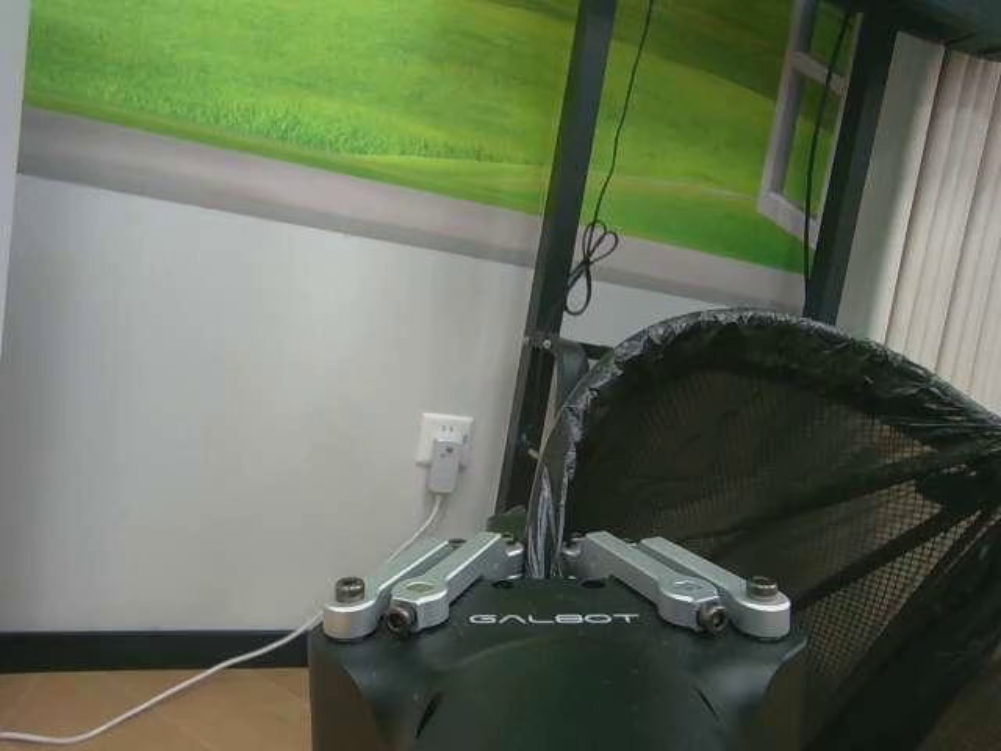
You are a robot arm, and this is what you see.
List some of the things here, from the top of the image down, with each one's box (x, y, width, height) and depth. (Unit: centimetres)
black cable: [565, 0, 89, 316], 103.7 cm
black metal frame: [496, 0, 400, 513], 101.5 cm
white vertical blind: [854, 50, 147, 360], 110.2 cm
white wall outlet: [416, 413, 58, 53], 99.9 cm
white power adapter: [427, 435, 36, 61], 98.5 cm

